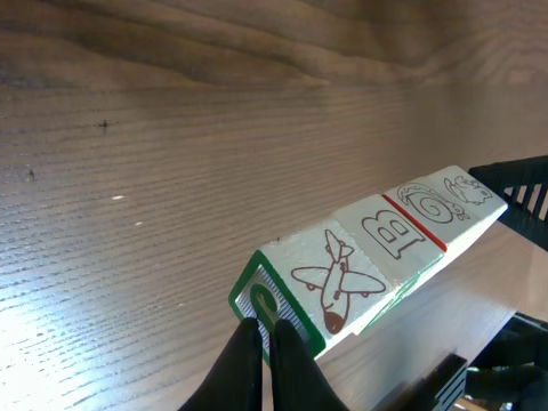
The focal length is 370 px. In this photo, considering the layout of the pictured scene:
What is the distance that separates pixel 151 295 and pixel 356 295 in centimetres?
14.1

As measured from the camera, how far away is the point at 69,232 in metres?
0.171

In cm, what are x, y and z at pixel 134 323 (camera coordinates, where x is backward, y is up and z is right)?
(-20.1, -6.5, -7.7)

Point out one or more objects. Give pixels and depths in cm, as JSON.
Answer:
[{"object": "wood-grain table", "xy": [128, 171], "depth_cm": 18.5}]

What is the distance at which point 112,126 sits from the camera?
17.6cm

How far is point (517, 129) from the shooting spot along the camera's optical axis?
22.68 inches

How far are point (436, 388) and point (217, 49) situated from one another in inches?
20.01

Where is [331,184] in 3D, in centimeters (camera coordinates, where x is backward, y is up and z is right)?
(-29.5, 1.7, 4.5)

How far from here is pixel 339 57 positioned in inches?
10.82

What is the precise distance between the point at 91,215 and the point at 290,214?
136 millimetres

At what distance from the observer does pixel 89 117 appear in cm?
16.8

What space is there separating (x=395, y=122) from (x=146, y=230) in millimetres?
246

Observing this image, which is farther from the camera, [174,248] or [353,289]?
[174,248]

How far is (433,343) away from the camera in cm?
50.4

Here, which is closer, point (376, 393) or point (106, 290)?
point (106, 290)

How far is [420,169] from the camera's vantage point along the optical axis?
388 millimetres

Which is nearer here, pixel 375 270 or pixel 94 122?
pixel 375 270

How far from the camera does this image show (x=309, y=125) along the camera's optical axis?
26.6 centimetres
